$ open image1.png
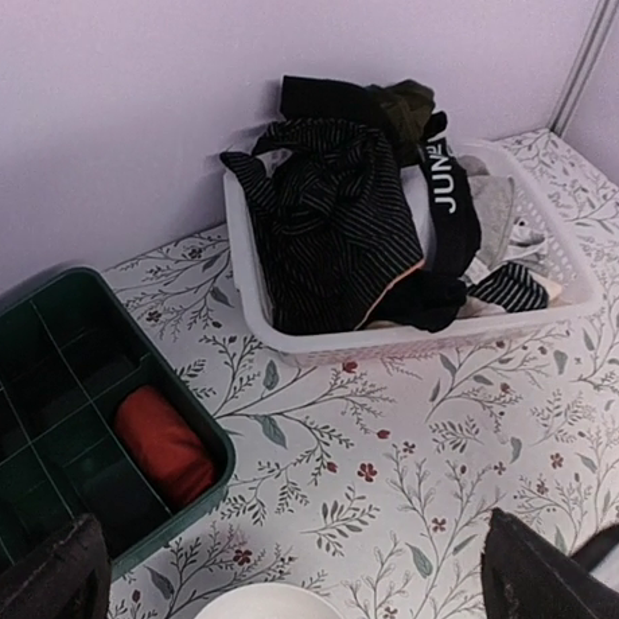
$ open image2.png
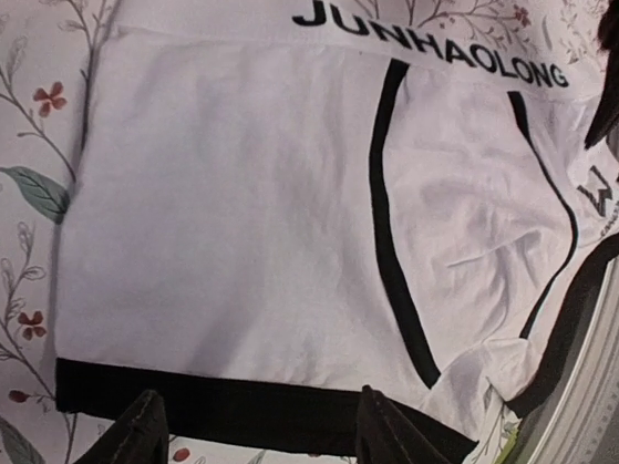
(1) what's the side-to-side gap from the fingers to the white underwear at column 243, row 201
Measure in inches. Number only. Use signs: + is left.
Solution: 0.3
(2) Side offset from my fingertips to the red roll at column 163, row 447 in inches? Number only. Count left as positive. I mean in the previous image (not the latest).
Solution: 3.9
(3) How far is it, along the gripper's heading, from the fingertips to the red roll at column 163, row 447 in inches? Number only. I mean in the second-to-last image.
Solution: 7.4
